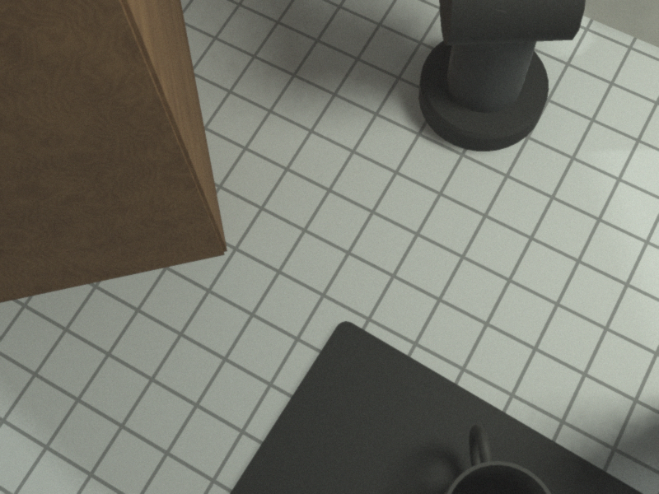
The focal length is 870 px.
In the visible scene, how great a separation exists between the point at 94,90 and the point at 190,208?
208 mm

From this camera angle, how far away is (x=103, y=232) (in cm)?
77.4

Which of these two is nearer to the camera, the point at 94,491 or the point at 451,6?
the point at 451,6

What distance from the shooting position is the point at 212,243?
2.782ft

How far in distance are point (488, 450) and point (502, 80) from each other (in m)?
0.348

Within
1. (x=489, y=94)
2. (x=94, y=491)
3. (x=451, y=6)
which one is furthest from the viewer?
(x=489, y=94)

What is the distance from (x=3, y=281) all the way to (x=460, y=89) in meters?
0.479

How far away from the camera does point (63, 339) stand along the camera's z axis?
85.5 centimetres

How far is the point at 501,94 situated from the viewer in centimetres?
85.9

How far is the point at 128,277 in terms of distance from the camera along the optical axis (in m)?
0.876

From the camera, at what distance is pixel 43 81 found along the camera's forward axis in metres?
0.553

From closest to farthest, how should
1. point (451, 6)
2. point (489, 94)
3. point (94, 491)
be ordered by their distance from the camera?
1. point (451, 6)
2. point (94, 491)
3. point (489, 94)

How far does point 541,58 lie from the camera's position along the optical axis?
0.953m

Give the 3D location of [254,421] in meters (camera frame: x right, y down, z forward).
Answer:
(-0.070, 0.163, 0.820)

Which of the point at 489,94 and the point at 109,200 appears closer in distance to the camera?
the point at 109,200

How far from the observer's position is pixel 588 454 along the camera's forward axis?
799mm

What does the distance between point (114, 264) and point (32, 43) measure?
1.170ft

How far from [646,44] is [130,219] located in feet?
1.926

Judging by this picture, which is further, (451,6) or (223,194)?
(223,194)

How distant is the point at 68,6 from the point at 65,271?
1.275ft

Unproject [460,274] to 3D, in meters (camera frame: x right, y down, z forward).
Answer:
(0.129, 0.027, 0.866)

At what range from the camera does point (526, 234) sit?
879mm

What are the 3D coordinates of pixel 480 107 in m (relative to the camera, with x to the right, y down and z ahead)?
(0.152, -0.141, 0.882)
